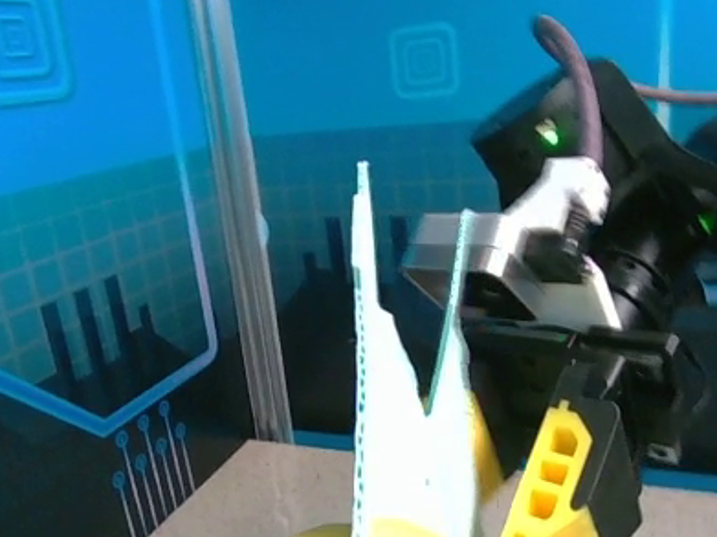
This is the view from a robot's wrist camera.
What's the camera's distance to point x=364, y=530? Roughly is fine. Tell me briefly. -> The camera is 3 inches from point x=364, y=530.
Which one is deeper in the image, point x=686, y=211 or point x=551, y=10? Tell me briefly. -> Point x=551, y=10 is the farther one.
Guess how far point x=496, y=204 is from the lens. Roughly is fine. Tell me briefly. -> Somewhere near 32 inches.
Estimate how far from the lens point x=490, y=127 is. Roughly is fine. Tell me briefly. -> Looks like 13 inches.
